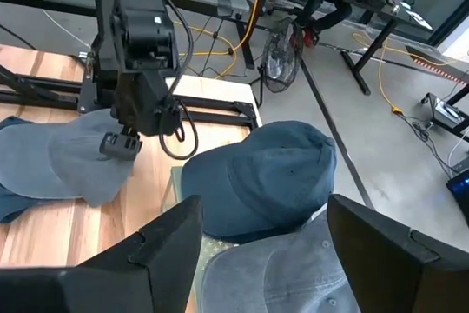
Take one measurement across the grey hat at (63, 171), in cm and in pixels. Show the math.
True size: about 14.4 cm
Opposite edges: (55, 124), (69, 198)
Apparent size = sqrt((69 - 55)^2 + (198 - 124)^2) = 75 px
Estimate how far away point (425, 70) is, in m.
4.115
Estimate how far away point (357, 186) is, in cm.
213.3
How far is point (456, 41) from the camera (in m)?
4.410
